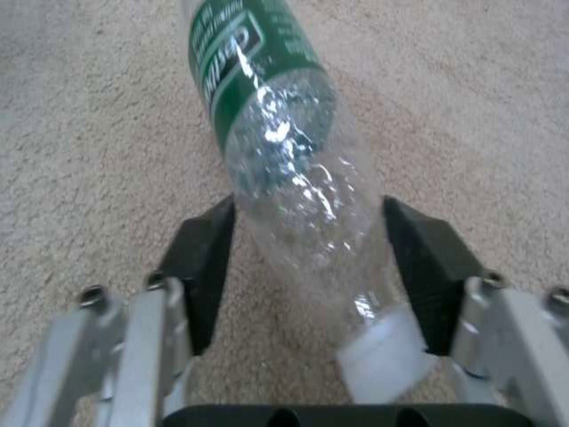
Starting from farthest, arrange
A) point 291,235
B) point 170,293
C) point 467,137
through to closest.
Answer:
point 467,137 → point 291,235 → point 170,293

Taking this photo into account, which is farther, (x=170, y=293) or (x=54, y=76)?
(x=54, y=76)

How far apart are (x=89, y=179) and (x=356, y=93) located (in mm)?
172

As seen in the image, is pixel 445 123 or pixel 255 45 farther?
pixel 445 123

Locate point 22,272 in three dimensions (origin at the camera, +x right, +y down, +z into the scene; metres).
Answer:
(-0.122, 0.020, 0.134)

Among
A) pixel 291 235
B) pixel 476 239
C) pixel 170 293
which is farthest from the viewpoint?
pixel 476 239

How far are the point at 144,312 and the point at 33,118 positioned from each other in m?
0.167

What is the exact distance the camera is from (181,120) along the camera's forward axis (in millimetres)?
182

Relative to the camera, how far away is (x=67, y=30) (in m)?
0.209

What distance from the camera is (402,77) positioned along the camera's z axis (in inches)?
8.49

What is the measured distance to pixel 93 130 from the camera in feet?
0.566

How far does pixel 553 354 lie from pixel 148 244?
0.501 feet

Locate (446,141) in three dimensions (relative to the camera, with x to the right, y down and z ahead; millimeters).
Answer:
(108, -37, 192)

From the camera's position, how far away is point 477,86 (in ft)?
0.722

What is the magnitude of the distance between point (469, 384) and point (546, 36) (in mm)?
301

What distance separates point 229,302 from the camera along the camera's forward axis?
13.9 cm

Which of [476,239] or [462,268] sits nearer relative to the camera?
[462,268]

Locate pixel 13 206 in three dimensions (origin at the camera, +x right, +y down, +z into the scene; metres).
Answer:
(-0.139, -0.003, 0.147)

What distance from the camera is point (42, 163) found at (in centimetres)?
16.0

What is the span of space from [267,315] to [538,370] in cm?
10.1

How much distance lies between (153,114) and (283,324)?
5.02 inches

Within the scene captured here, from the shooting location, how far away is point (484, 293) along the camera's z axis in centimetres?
8.0

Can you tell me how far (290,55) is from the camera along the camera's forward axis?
11.8 cm
